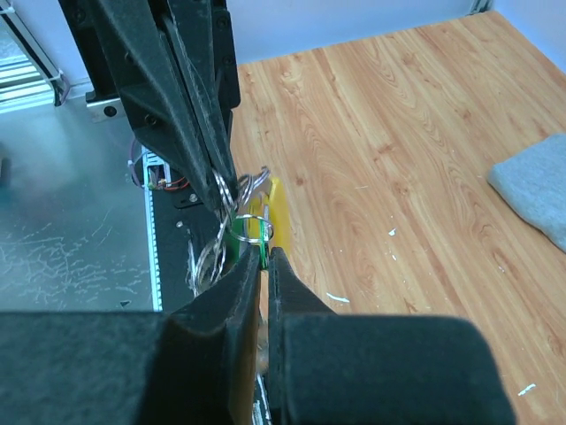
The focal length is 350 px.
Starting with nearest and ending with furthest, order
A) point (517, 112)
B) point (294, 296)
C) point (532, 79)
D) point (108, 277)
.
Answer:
point (294, 296) → point (108, 277) → point (517, 112) → point (532, 79)

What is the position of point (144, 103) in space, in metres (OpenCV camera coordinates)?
(-0.059, -0.047, 0.150)

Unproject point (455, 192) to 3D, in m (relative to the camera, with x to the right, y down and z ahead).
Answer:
(0.290, -0.029, 0.564)

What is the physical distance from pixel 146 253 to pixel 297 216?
0.806ft

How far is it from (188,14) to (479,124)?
65.6 centimetres

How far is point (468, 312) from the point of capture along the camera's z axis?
467 mm

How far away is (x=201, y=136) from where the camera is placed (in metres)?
0.13

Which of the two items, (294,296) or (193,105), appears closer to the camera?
(294,296)

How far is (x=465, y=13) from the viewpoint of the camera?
34.20 inches

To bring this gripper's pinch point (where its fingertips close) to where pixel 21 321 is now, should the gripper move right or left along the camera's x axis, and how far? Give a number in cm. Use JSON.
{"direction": "left", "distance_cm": 1.9}

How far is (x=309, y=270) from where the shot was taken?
510mm

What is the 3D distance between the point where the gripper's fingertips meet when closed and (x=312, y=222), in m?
0.41

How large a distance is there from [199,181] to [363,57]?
2.419ft

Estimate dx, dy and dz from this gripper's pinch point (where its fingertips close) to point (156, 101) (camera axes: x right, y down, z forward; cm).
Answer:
(-4.8, -6.7, 0.0)

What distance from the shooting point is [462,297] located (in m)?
0.48

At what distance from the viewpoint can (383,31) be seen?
850 mm

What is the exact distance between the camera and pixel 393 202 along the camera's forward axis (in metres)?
0.56

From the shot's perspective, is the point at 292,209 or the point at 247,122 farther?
the point at 247,122

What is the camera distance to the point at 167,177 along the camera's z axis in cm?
61.1

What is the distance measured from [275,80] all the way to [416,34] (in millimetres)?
350

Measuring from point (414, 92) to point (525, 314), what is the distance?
446 millimetres

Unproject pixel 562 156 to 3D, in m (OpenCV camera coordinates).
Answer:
(0.469, -0.090, 0.564)

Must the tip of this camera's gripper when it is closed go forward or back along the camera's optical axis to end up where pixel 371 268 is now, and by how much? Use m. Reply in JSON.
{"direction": "forward", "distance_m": 0.357}

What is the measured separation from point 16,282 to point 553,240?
2.673 ft

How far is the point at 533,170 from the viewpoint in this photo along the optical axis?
1.803 ft

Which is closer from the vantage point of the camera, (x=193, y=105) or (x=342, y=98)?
(x=193, y=105)

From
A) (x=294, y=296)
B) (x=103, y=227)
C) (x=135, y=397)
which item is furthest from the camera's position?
(x=103, y=227)
